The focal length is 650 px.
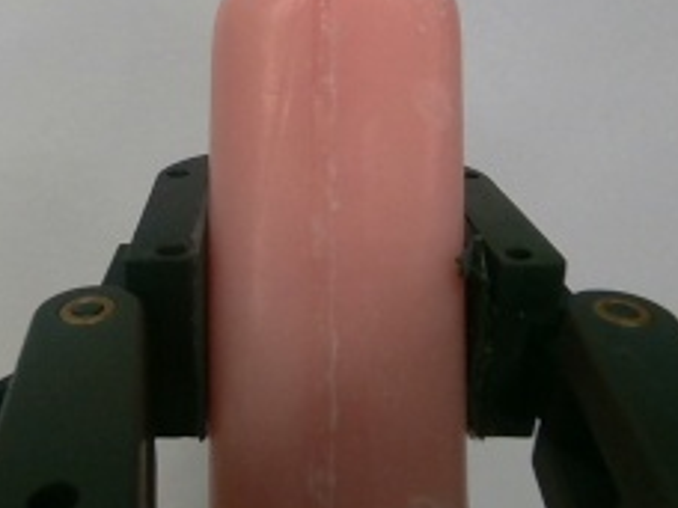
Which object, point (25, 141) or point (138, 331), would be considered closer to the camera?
point (138, 331)

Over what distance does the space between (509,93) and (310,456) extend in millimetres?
171

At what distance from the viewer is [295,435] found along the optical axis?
7.7 cm

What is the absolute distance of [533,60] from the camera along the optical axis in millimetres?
221

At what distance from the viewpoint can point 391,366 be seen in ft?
0.256

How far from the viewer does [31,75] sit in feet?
0.638

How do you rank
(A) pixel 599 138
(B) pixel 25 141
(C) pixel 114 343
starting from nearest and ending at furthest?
(C) pixel 114 343 → (B) pixel 25 141 → (A) pixel 599 138

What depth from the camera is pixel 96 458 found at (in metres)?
0.054

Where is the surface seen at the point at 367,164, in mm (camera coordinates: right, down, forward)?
(3, -11, 77)

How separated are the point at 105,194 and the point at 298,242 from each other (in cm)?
13.3

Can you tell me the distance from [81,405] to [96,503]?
0.012 meters

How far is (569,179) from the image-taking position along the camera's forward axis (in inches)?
8.46

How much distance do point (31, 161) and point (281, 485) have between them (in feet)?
0.501

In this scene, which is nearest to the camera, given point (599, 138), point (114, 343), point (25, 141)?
point (114, 343)

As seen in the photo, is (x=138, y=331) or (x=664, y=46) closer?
(x=138, y=331)

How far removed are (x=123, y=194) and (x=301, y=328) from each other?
0.133m

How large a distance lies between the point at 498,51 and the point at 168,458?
0.544 ft

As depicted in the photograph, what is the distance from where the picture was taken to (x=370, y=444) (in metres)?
0.077

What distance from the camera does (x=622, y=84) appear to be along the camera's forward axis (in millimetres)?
224

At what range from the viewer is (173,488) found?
0.178m

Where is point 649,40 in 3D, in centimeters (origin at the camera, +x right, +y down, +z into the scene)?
(10.6, -7.4, 22.9)

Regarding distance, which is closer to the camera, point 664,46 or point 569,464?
point 569,464

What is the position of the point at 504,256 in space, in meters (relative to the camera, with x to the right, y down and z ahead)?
(0.020, 0.000, 0.081)
